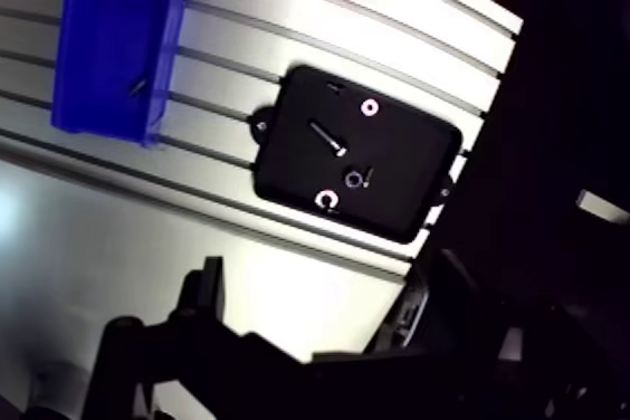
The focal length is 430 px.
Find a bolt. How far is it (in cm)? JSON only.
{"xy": [135, 88], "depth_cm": 42.8}
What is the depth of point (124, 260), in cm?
52.3
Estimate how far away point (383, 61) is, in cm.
41.0
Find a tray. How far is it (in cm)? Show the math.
Location: (403, 140)
Edge pixels: (328, 219), (370, 88)
Apparent size = √((370 - 328)² + (219 - 88)²) = 138 px
Physical size ≈ 15.1 cm
Distance from the camera = focal length · physical size / apparent size = 430 · 15.1 / 138 = 47.1 cm
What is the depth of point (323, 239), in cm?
50.3
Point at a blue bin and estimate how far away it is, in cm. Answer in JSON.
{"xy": [89, 68], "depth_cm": 42.1}
